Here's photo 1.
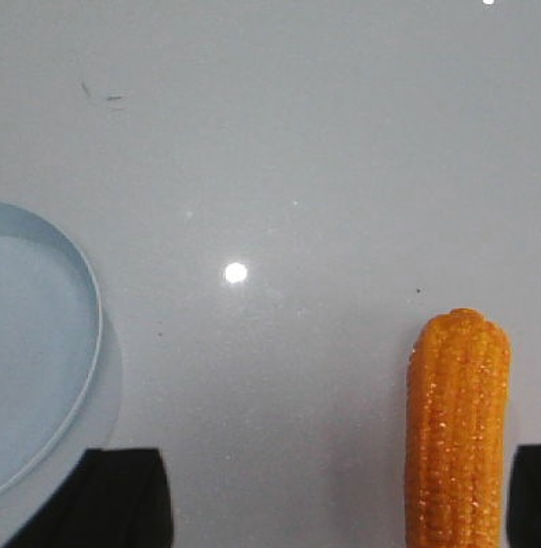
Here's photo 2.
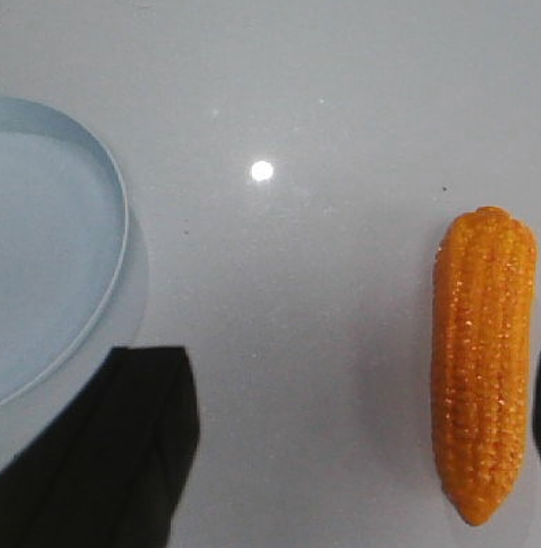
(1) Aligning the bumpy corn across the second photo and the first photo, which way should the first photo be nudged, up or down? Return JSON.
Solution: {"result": "up"}
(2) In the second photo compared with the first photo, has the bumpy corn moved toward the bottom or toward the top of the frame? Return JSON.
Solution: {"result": "toward the top"}
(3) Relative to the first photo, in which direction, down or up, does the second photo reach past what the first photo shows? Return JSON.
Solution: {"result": "down"}
